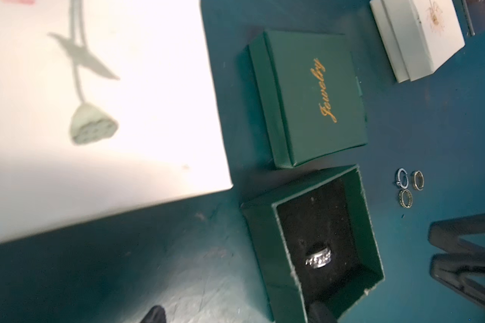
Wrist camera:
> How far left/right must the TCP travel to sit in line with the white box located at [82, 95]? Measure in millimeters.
63mm to the left or so.
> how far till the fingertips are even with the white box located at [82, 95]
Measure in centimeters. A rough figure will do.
4cm ahead.
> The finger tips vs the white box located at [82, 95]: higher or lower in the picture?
The finger tips are lower in the picture.
